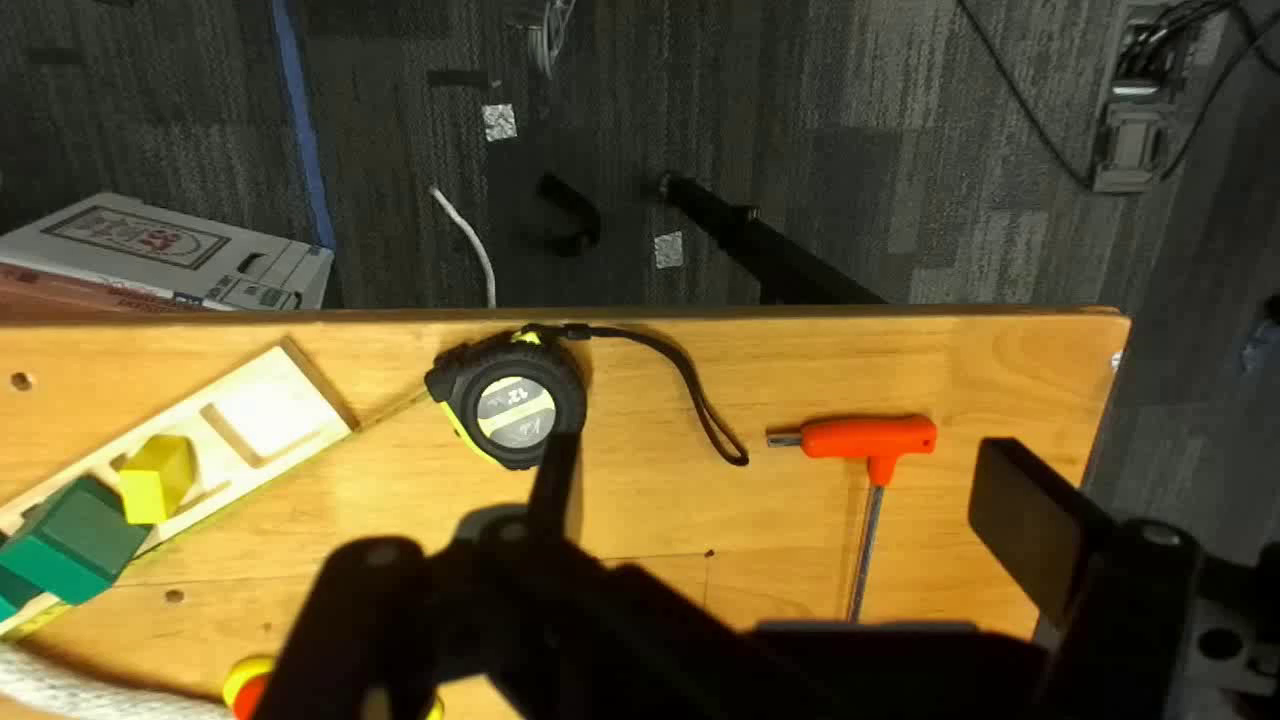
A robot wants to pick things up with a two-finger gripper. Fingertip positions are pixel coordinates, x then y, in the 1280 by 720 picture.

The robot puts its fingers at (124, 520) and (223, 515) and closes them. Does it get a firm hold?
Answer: No

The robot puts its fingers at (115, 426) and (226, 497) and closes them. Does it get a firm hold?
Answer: Yes

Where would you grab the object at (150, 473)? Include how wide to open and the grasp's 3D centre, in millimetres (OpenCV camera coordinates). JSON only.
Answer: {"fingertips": [[115, 463], [213, 463]], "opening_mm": 43, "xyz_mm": [-231, 48, 355]}

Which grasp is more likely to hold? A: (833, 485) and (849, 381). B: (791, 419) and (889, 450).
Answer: A

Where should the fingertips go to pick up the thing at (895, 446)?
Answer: [[844, 466], [856, 400]]

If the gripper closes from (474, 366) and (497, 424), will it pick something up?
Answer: No

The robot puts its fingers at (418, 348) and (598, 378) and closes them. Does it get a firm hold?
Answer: Yes

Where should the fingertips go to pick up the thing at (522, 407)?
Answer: [[416, 367], [596, 383]]

